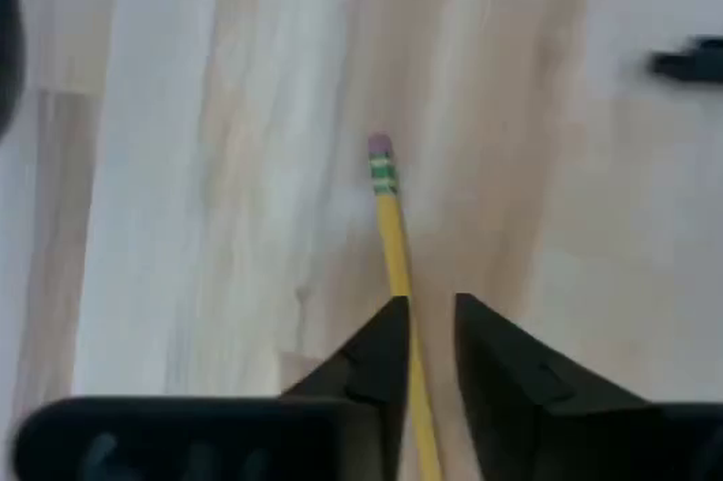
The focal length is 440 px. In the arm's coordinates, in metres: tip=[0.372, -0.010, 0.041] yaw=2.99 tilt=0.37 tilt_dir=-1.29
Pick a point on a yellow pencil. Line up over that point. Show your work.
Yellow pencil: at (390, 229)
Going straight down, the gripper lands at: (444, 291)
Gap right in the picture ≈ -0.019 m
Gap up in the picture ≈ 0.022 m
Picture right, in the arm's axes = (cos(yaw), sin(yaw)) = (cos(2.99), sin(2.99)) = (-0.989, 0.151)
Picture up, in the arm's axes = (-sin(yaw), cos(yaw)) = (-0.151, -0.989)
Move = gap right · picture right + gap up · picture up = -0.019 · (-0.989, 0.151) + 0.022 · (-0.151, -0.989) = (0.015, -0.025) m
New position = tip + move = (0.372, -0.010) + (0.015, -0.025) = (0.387, -0.035) m
Length of the move = √(0.015² + (-0.025)²) = 0.029 m
Lined up to begin with (within 0.02 m)? 0.029 ≥ 0.02, so no
